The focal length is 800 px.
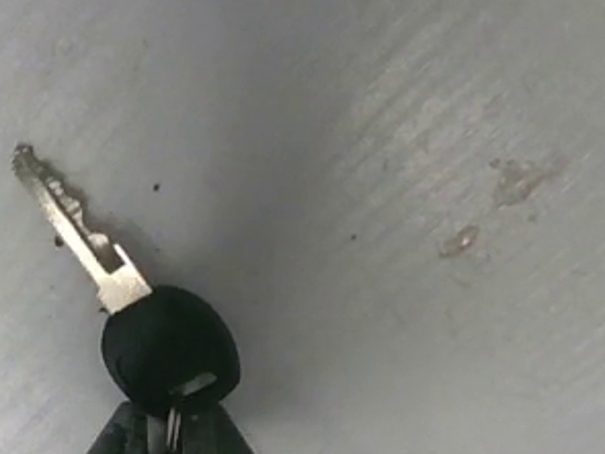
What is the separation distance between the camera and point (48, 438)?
148 mm

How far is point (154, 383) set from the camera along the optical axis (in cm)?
13.9

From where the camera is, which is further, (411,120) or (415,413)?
(415,413)

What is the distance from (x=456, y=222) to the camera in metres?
0.135

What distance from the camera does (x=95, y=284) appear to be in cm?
13.5

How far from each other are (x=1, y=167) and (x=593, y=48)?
9.1 centimetres

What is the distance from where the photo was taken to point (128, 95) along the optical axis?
0.123 meters

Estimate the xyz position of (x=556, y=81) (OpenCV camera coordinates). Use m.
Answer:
(0.037, -0.021, 0.127)

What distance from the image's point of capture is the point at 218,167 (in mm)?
129

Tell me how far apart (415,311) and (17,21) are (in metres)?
0.080

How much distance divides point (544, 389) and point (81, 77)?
0.097 meters

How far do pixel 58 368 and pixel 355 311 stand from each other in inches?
2.17

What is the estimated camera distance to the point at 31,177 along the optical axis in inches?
5.00

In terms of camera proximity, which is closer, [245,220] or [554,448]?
[245,220]

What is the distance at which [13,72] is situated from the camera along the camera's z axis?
120 mm

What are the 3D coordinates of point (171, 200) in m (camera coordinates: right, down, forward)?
(-0.022, -0.004, 0.130)

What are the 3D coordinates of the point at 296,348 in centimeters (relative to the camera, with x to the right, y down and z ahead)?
(-0.1, 2.2, 14.3)

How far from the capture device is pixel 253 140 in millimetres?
127

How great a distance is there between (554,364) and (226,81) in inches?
3.00

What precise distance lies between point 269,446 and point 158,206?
53mm

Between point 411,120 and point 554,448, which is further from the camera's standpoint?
point 554,448
